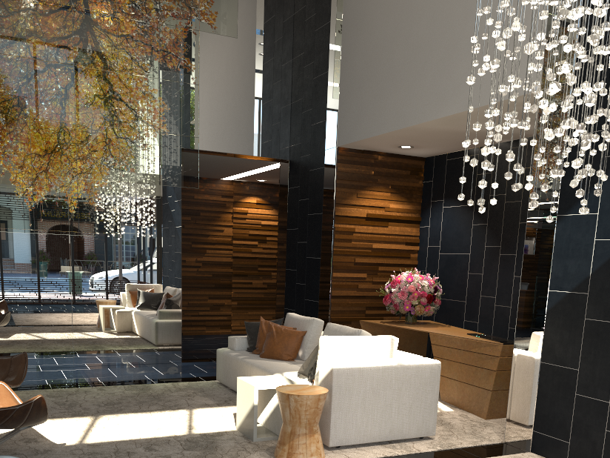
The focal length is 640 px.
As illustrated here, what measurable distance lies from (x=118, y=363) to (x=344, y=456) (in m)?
4.57

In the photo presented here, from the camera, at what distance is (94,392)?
6494 millimetres

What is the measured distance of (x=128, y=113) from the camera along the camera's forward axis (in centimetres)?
752

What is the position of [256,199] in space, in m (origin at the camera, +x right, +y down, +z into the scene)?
(-0.90, -0.51, 12.31)

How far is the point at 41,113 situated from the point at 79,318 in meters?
2.45

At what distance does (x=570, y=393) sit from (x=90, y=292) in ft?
19.2

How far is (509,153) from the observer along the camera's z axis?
135 inches

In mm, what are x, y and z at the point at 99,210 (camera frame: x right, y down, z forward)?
(-2275, -186, 7325)

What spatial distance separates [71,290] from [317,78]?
408cm

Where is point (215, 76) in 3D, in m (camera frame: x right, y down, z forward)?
(-1.15, -1.89, 8.95)

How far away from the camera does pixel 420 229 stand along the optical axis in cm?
867

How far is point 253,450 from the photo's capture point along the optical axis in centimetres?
467

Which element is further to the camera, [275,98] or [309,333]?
[275,98]

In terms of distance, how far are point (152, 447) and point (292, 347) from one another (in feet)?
7.15

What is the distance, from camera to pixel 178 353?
28.1 feet

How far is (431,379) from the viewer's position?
5.14 m

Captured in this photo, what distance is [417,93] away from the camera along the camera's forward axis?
6.75m

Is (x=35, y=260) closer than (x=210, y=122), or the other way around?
(x=35, y=260)

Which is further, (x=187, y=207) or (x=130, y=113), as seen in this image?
(x=187, y=207)

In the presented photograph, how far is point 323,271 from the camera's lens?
27.2ft

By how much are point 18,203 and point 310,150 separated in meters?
3.67

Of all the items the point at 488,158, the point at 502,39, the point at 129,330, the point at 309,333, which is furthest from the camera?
the point at 129,330

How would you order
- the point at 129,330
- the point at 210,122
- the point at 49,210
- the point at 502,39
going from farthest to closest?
the point at 210,122 > the point at 129,330 > the point at 49,210 > the point at 502,39
